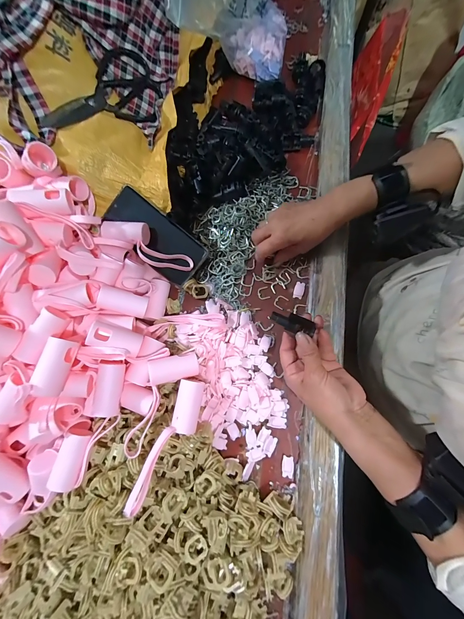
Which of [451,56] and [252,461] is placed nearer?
[252,461]

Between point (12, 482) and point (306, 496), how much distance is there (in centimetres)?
35.8

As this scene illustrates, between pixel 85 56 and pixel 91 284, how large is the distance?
0.355 meters

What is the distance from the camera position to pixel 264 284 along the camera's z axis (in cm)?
38.4

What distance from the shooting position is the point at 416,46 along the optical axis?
0.865 meters

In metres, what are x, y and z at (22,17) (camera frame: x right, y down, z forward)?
(-0.285, -0.398, 0.343)

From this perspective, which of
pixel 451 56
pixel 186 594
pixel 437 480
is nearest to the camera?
pixel 437 480

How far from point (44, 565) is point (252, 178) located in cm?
60.2

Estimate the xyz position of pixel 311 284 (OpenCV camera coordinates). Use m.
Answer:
(0.113, -0.036, 0.360)

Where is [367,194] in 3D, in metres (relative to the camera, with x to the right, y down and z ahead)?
(0.161, -0.136, 0.298)

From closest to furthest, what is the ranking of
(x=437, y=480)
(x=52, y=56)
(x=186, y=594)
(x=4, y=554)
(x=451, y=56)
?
(x=437, y=480), (x=186, y=594), (x=4, y=554), (x=52, y=56), (x=451, y=56)

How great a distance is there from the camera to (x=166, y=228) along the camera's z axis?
1.271 ft

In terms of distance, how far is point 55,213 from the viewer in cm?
31.9

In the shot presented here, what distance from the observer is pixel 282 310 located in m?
0.369

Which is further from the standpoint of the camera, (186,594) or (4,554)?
(4,554)

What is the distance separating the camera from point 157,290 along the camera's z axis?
0.383m

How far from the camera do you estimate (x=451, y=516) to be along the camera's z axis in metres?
0.223

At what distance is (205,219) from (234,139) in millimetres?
139

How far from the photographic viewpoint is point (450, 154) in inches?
10.89

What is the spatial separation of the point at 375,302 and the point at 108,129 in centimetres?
49.4

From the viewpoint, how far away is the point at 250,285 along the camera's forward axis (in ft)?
1.270

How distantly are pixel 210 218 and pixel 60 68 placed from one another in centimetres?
29.5

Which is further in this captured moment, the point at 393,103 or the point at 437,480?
the point at 393,103
